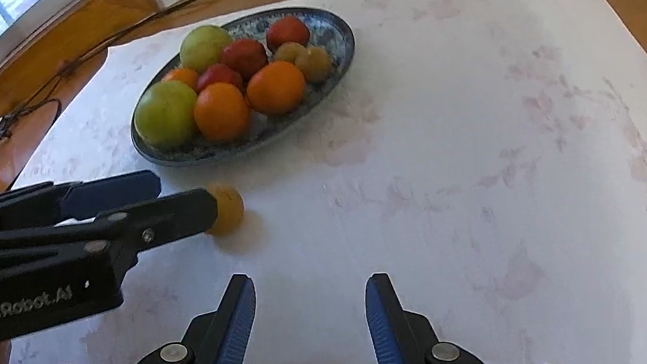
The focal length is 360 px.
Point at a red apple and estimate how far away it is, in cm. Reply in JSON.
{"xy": [244, 55], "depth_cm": 23.5}
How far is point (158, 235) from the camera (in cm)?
13.1
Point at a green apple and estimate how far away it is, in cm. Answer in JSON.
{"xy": [202, 47], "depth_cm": 24.7}
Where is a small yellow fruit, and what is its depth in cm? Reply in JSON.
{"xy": [231, 208], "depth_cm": 17.9}
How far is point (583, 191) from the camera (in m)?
0.137
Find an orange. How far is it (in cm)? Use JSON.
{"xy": [277, 89], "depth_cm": 20.1}
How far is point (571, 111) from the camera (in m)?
0.162
